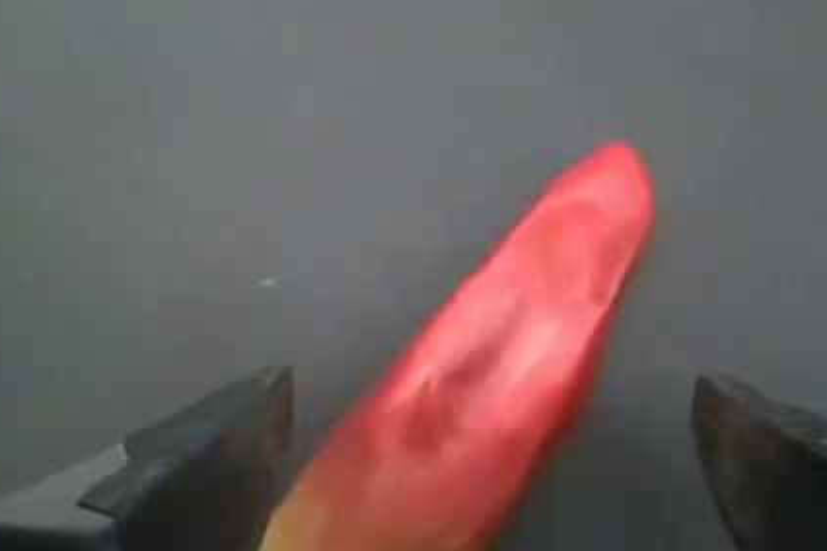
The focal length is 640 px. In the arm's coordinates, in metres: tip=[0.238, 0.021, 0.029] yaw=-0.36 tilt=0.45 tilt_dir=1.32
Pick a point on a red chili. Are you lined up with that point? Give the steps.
Red chili: pixel (485, 388)
Going straight down, the gripper lands at: (501, 386)
Offset right in the picture: about -0.003 m
Offset up in the picture: about 0.000 m
Picture right, in the arm's axes = (cos(yaw), sin(yaw)) = (cos(-0.36), sin(-0.36)) = (0.936, -0.352)
Picture up, in the arm's axes = (-sin(yaw), cos(yaw)) = (0.352, 0.936)
Move = offset right * picture right + offset up * picture up = -0.003 * (0.936, -0.352) + 0.000 * (0.352, 0.936) = (-0.003, 0.001) m
Target = tip + move = (0.238, 0.021) + (-0.003, 0.001) = (0.235, 0.022) m
Distance to move = sqrt((-0.003)^2 + 0.001^2) = 0.003 m
Lined up (within 0.02 m)? 0.003 < 0.02, so yes
